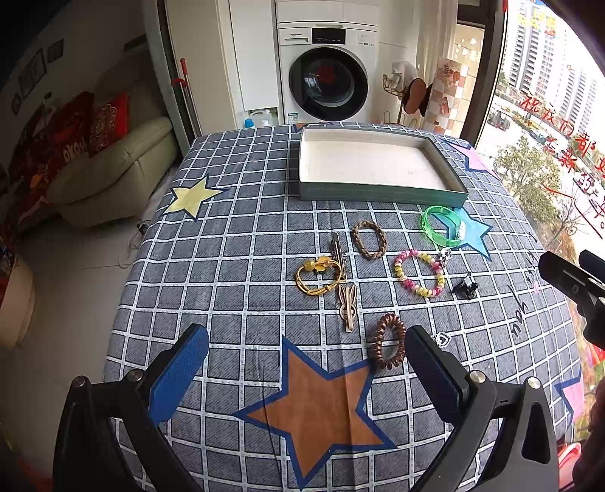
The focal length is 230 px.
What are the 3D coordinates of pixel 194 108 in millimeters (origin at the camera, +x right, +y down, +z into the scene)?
(-573, -782, 926)

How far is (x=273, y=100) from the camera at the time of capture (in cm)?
126.1

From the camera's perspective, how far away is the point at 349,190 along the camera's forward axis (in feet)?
1.094

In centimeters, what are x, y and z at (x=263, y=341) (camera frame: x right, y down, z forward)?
(-4.4, 8.8, 23.5)

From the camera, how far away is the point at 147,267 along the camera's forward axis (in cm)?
29.3

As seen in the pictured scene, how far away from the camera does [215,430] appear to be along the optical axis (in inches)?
6.97

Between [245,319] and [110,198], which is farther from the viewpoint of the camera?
[110,198]

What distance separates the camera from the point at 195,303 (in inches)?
10.28

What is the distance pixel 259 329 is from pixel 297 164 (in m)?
0.311

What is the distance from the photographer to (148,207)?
115.1 centimetres

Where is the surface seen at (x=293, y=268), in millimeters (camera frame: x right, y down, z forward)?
(-14, 12, 286)

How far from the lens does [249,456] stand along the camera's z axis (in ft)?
0.533

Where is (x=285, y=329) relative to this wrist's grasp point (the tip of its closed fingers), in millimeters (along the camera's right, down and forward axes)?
(-20, 41, 111)

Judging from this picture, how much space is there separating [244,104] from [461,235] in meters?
1.526

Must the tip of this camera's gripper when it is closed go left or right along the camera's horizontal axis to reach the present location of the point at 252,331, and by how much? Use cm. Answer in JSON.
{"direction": "left", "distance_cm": 5.7}

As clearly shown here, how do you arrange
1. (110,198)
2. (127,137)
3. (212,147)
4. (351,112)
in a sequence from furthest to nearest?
(351,112) > (110,198) > (127,137) > (212,147)

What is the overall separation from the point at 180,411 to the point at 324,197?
345 millimetres

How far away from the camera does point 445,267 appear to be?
27.8 centimetres

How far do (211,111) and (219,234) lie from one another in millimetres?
1074

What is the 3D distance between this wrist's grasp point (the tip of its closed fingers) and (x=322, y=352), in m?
0.116

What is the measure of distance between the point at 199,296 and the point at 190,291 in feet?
0.055

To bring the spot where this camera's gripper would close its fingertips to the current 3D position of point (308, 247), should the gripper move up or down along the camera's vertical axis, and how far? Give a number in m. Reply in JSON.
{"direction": "up", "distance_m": 0.049}

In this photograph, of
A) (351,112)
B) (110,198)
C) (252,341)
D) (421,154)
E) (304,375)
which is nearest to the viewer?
(304,375)

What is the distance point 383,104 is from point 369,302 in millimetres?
1578

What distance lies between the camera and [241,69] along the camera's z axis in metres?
1.052

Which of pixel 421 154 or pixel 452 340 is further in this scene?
pixel 421 154

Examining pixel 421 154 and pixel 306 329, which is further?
pixel 421 154
